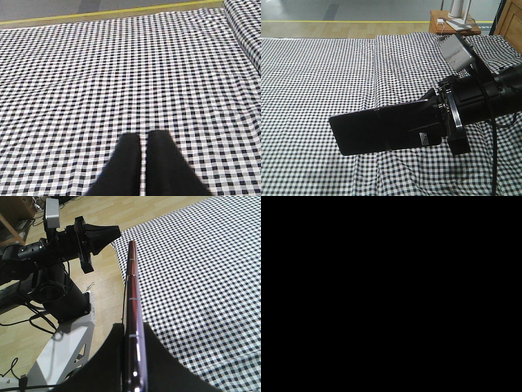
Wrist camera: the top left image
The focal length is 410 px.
- Is the point at column 117, row 86 located more distant from the camera compared to the point at column 105, row 52?
(1) No
(2) Yes
- 1
- Camera-to-bed at column 55, row 83 range?
(1) 1.12 metres
(2) 0.67 metres
- 1
- Which of the point at column 81, row 99 and the point at column 43, row 163 is at the greater distance from the camera?
(1) the point at column 43, row 163
(2) the point at column 81, row 99
- 2
- hey which is further back, the point at column 212, row 52 or the point at column 191, row 105
(1) the point at column 212, row 52
(2) the point at column 191, row 105
- 1
- Estimate the camera's range to the point at column 130, row 128.
(1) 0.57 metres
(2) 0.90 metres
- 2
- Using depth, how far is the point at column 105, row 52 from the bed at column 55, row 83?
(1) 0.73 metres
(2) 0.39 metres
(3) 0.21 metres
(4) 0.11 metres
- 3
- Could you tell me how far apart the point at column 130, row 128 and the point at column 43, row 163 really are?
(1) 0.09 metres
(2) 0.19 metres
- 2
